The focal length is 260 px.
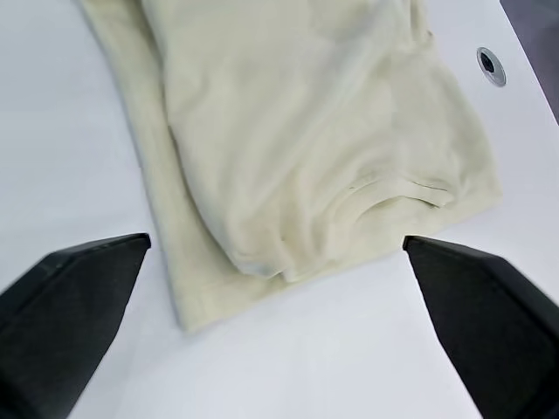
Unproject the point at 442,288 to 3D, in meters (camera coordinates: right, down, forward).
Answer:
(0.048, 0.019, 0.078)

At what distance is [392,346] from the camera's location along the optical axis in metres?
0.189

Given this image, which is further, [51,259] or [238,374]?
[238,374]

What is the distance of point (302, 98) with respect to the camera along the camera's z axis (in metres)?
0.195

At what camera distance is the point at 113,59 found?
0.521 ft

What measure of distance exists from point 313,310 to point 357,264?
48 millimetres

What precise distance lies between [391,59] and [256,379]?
0.985ft

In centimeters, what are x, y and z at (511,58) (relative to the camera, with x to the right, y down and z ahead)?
(35.2, -25.1, 39.5)

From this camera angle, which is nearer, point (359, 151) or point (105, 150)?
point (105, 150)

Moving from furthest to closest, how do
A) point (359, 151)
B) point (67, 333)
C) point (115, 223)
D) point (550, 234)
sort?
1. point (550, 234)
2. point (359, 151)
3. point (115, 223)
4. point (67, 333)

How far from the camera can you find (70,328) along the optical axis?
0.207 feet

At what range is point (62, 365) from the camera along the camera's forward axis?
61 millimetres

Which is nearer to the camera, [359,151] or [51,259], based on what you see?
[51,259]

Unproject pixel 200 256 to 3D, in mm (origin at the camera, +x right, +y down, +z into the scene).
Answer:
(-45, 18, 152)

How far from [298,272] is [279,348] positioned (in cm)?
4.6

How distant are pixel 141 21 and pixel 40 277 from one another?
7.37 inches

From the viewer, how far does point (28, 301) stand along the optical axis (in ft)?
0.170

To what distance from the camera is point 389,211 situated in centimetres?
21.5

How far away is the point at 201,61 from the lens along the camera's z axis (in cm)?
17.4

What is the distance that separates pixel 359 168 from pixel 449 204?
0.362ft

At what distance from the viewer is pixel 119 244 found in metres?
0.080

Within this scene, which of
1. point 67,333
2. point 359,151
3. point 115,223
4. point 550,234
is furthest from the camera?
point 550,234

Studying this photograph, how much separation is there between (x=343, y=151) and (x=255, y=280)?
0.387 ft
